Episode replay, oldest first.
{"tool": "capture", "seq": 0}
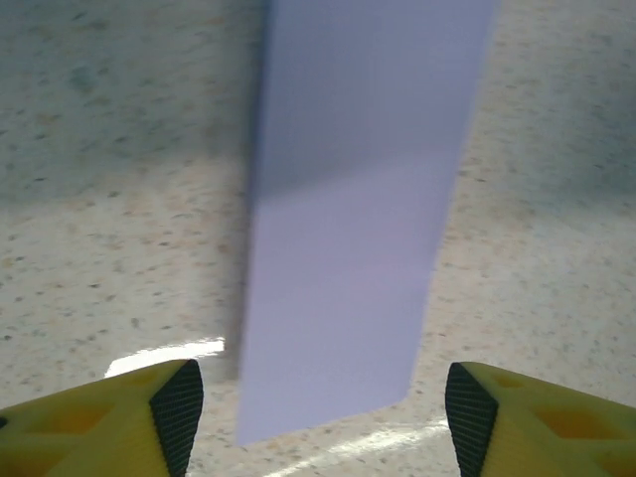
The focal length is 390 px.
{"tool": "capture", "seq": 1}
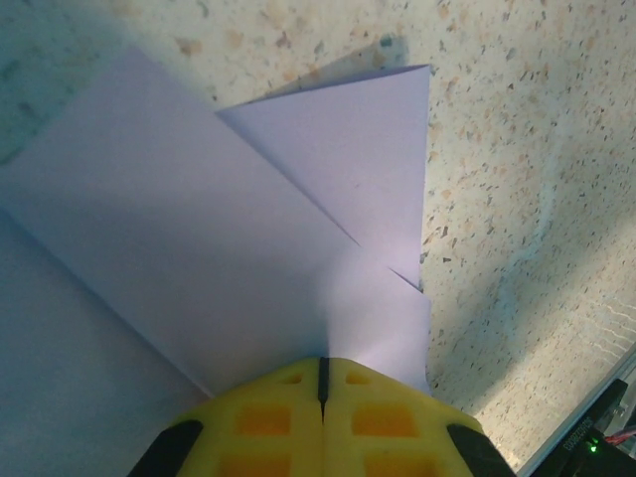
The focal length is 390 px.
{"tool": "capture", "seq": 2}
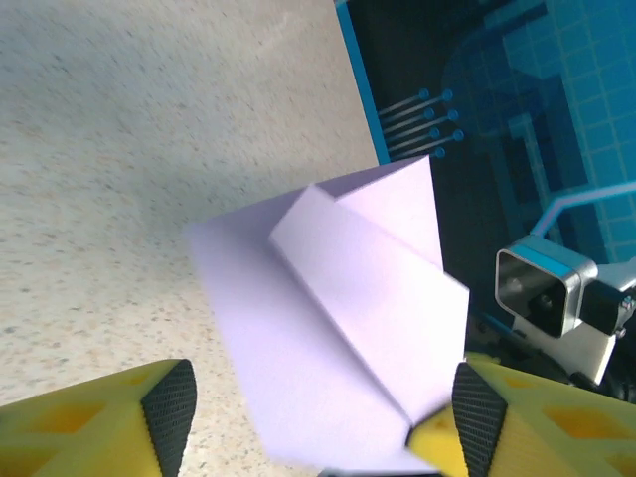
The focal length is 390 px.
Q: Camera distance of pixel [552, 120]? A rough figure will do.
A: Looks like 24 in.
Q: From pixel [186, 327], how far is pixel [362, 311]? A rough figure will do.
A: ~10 in
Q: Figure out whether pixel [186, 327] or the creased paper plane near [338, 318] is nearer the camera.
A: I'd say the creased paper plane near [338, 318].
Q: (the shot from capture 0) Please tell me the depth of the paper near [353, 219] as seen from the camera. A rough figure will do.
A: Maybe 7 in.
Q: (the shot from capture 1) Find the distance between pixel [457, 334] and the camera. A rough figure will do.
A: Roughly 5 in from the viewpoint.
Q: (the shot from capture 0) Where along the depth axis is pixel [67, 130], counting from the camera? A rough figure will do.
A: Pixel [67, 130] sits about 5 in away.
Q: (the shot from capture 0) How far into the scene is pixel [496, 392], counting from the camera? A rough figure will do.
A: 3 in from the camera.
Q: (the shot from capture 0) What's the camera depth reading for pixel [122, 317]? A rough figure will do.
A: Close to 6 in.
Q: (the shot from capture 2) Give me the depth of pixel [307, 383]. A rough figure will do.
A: The camera is 6 in from pixel [307, 383].
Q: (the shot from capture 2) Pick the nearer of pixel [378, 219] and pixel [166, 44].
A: Pixel [378, 219] is nearer.
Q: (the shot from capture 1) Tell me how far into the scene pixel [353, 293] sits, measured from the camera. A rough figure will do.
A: Approximately 4 in.
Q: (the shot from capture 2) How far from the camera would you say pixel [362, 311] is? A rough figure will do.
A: Close to 6 in.
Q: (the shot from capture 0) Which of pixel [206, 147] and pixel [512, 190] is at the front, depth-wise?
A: Pixel [206, 147] is in front.
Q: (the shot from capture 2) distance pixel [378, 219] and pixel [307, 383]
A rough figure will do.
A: Approximately 3 in.
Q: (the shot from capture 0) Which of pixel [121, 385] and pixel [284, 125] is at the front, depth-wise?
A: I'd say pixel [121, 385].
